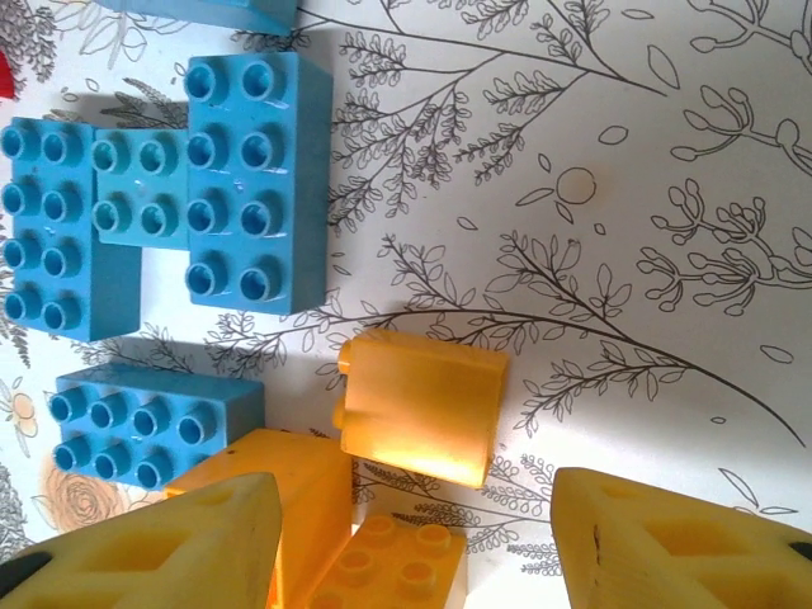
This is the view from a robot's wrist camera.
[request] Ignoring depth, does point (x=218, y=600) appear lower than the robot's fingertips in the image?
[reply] yes
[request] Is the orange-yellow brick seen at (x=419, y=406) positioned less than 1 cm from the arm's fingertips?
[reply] no
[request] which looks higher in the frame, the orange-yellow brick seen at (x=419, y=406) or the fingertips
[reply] the orange-yellow brick seen at (x=419, y=406)
